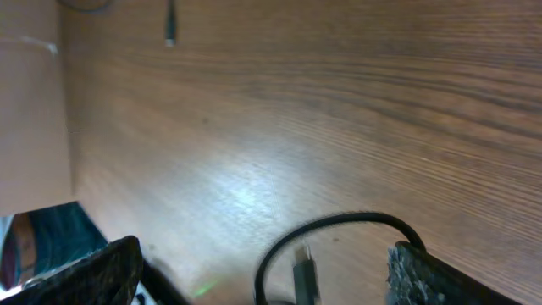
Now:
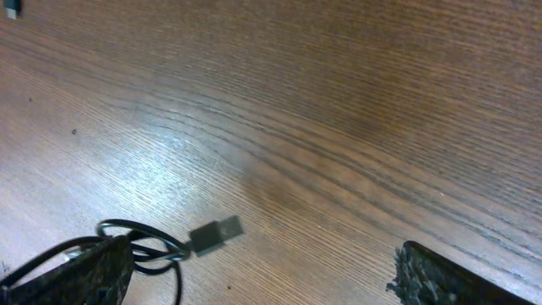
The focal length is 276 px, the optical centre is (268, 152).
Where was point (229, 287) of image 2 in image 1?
[335, 239]
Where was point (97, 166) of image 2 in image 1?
[221, 145]
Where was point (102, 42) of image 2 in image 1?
[228, 44]
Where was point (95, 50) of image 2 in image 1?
[222, 51]
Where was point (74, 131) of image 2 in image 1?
[204, 120]
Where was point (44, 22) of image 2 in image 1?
[188, 42]
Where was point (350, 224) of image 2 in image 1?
[458, 151]
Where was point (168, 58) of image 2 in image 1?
[277, 40]
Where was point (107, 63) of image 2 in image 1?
[230, 59]
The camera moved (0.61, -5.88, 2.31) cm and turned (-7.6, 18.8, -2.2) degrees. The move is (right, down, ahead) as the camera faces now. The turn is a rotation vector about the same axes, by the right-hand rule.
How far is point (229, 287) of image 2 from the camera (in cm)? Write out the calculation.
In image 1: (335, 239)
Lens distortion: small
Corrected for the turn = (335, 239) rotated by (7.6, -18.8, 2.2) degrees = (240, 199)
Parallax in y = 199 - 287 = -88 px
Pixels from centre = 199 - 152 = 47 px
Depth = (focal length * move down - pixels from centre * move ahead) / parallax = (276 * (-5.88) - 47 * 2.31) / (-88) = (-1622.88 - 108.57) / (-88) = -1731.45 / (-88) = 19.7 cm
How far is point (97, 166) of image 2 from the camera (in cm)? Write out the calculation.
In image 1: (221, 145)
Lens distortion: small
Corrected for the turn = (221, 145) rotated by (7.6, -18.8, 2.2) degrees = (118, 101)
Parallax in y = 101 - 166 = -65 px
Pixels from centre = 101 - 152 = -51 px
Depth = (focal length * move down - pixels from centre * move ahead) / parallax = (276 * (-5.88) - (-51) * 2.31) / (-65) = (-1622.88 - (-117.81)) / (-65) = -1505.07 / (-65) = 23.2 cm
